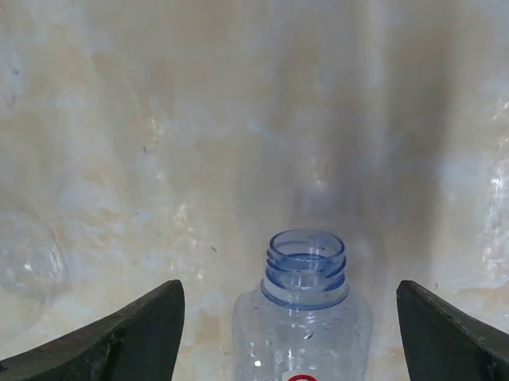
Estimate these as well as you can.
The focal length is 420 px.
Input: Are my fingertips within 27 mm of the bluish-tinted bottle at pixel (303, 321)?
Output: yes
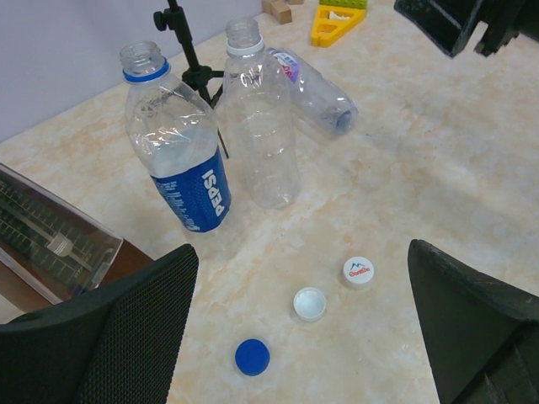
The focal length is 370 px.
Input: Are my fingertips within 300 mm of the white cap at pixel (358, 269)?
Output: yes
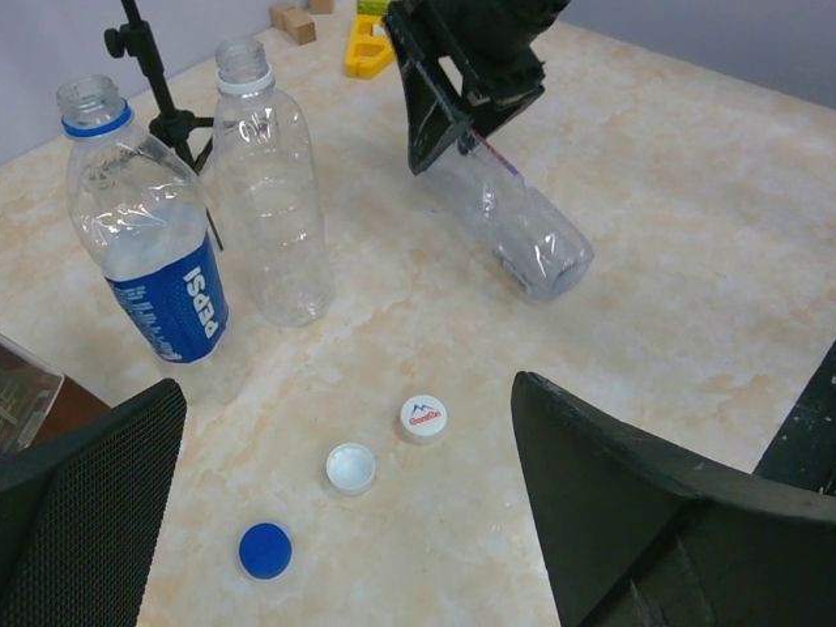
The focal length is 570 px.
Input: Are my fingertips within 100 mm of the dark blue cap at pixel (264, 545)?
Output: no
